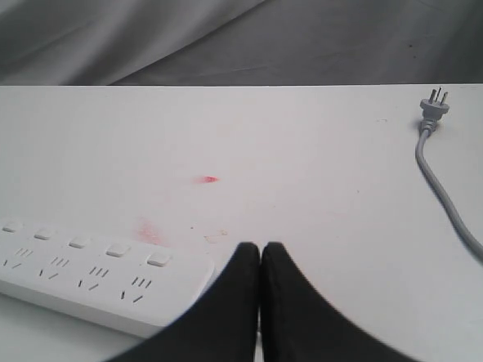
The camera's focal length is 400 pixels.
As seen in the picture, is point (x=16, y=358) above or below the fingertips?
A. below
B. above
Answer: A.
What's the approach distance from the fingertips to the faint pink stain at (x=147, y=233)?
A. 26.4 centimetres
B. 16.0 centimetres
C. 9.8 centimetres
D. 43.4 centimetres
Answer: A.
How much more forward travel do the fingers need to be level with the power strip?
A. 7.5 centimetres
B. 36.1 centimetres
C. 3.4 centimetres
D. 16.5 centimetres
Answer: D.
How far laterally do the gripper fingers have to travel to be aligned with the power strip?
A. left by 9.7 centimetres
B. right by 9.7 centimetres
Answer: A.
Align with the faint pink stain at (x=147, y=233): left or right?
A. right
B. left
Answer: B.
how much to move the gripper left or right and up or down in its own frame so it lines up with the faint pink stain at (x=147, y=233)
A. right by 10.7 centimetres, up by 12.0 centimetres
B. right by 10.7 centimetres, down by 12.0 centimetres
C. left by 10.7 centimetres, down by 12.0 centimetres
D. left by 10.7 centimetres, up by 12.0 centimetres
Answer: C.
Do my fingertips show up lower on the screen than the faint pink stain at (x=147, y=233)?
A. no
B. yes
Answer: B.
